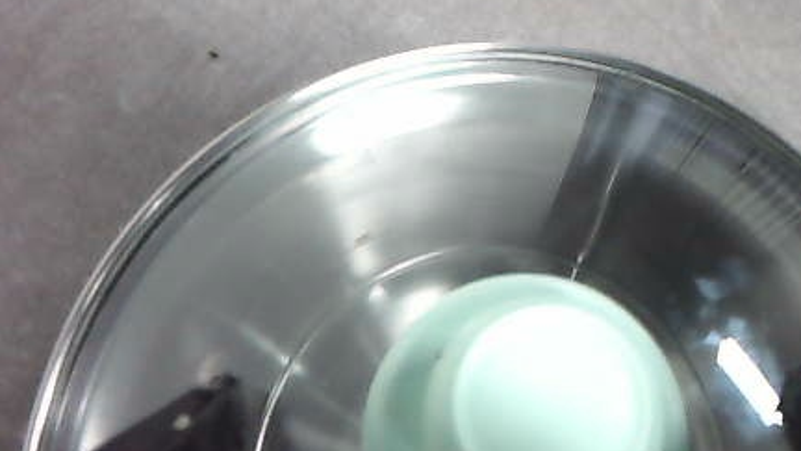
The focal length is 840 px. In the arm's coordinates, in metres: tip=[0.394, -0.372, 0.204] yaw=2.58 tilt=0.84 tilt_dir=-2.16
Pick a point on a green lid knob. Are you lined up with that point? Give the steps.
Green lid knob: pixel (523, 433)
Going straight down, the gripper lands at: (523, 396)
Error right in the image ≈ -0.001 m
Error up in the image ≈ -0.009 m
Image right, in the arm's axes = (cos(yaw), sin(yaw)) = (cos(2.58), sin(2.58)) = (-0.846, 0.533)
Image up, in the arm's axes = (-sin(yaw), cos(yaw)) = (-0.533, -0.846)
Move = error right × image right + error up × image up = -0.001 × (-0.846, 0.533) + (-0.009) × (-0.533, -0.846) = (0.006, 0.007) m
Goal = tip + move = (0.394, -0.372) + (0.006, 0.007) = (0.400, -0.365) m
Length of the move = √(0.006² + 0.007²) = 0.009 m
Lined up (within 0.02 m)? 0.009 < 0.02, so yes
